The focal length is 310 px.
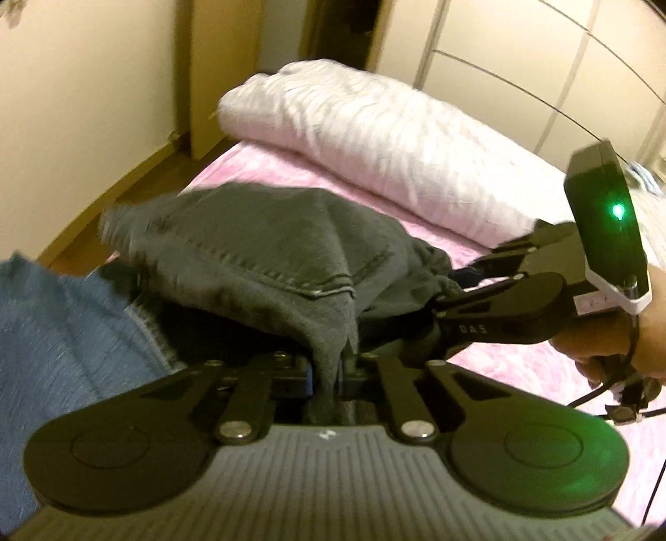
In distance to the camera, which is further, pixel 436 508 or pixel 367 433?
pixel 367 433

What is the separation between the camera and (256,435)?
0.203ft

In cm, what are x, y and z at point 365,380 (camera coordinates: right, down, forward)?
(1.1, 3.4, 10.3)

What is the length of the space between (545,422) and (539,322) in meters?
0.096

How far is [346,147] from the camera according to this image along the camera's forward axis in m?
0.523

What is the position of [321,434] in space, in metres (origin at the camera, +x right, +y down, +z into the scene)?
(-0.002, 0.034, 0.063)

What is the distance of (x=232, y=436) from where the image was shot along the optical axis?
60 millimetres

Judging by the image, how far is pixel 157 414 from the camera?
63 millimetres

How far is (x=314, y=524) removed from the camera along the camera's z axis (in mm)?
39

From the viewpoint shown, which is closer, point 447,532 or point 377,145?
point 447,532

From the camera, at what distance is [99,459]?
43mm

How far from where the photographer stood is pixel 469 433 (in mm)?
59

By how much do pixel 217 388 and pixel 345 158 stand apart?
513mm

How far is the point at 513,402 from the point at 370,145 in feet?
1.733

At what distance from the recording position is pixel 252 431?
6.2 centimetres

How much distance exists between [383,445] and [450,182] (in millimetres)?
546

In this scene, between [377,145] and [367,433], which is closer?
[367,433]

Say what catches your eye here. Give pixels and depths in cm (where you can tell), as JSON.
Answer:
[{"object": "pink rose-patterned bed", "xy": [520, 366]}, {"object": "blue denim garment", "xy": [63, 332]}, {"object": "rolled white striped duvet", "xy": [374, 141], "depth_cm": 52.2}]
